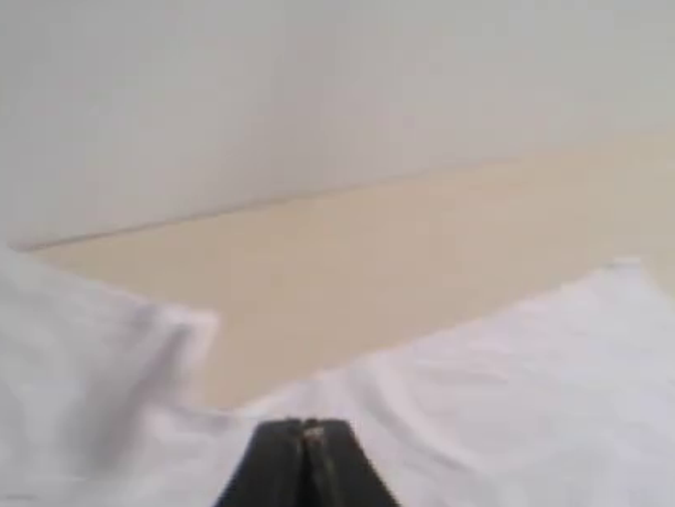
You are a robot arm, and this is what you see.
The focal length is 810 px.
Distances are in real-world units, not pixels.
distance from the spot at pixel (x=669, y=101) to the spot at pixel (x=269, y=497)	798 millimeters
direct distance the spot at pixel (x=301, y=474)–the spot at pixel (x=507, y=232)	582 millimeters
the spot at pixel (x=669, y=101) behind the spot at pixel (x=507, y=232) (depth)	141 millimeters
